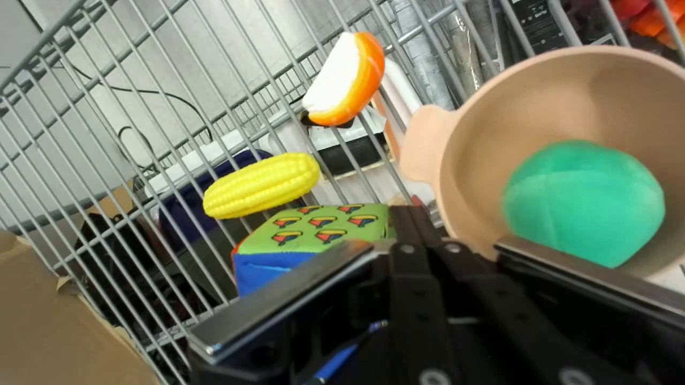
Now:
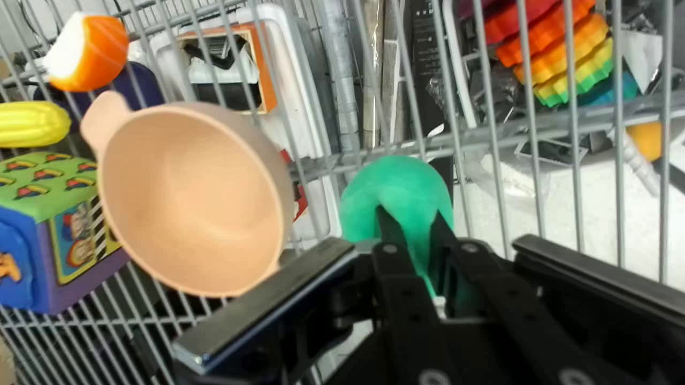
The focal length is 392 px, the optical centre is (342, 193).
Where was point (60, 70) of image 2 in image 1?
[327, 102]
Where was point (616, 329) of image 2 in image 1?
on the gripper
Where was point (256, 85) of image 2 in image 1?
[381, 135]
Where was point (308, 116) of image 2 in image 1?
hidden
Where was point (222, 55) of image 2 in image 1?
hidden
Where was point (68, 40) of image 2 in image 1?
[337, 66]
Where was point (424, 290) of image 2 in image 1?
on the gripper
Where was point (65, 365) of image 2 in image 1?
out of view
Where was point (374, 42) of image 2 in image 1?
[470, 67]
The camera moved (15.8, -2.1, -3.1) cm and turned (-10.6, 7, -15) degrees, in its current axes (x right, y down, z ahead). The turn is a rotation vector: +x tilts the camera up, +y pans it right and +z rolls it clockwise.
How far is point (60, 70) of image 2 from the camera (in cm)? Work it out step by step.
Match in image 1: (327, 102)
Lens distortion: small
With the camera's turn undone = (327, 102) rotated by (10.6, -7, 15) degrees = (312, 13)
Disparity in x = 312 - 60 = 252 px
Pixels from centre = 312 - 342 = -30 px
Depth = (focal length * move right - pixels from centre * move ahead) / disparity = (392 * 15.8 - (-30) * (-3.1)) / 252 = (6193.6 - 93) / 252 = 6100.6 / 252 = 24.2 cm
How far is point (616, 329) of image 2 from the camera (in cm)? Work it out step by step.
Match in image 1: it moves with the camera, so can't triangulate
Depth by eye ~ 9.9 cm
